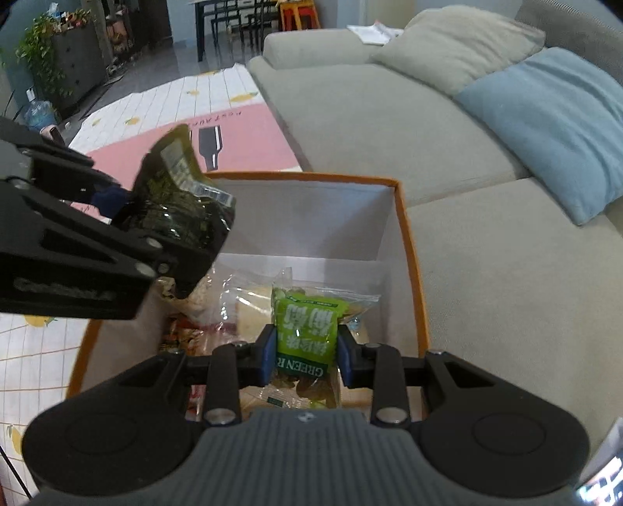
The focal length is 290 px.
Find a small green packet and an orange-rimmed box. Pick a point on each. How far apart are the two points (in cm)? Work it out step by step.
Small green packet: at (306, 320), depth ≈ 13.0 cm
Orange-rimmed box: at (340, 231), depth ≈ 27.8 cm
Difference across the image ≈ 6.5 cm
Depth difference = 27.8 − 13.0 = 14.8 cm
Straight-line distance = √(difference across the image² + depth difference²) = √(6.5² + 14.8²) = 16.2 cm
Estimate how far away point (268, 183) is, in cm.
23.8
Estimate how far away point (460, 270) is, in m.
0.307
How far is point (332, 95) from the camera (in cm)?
60.1
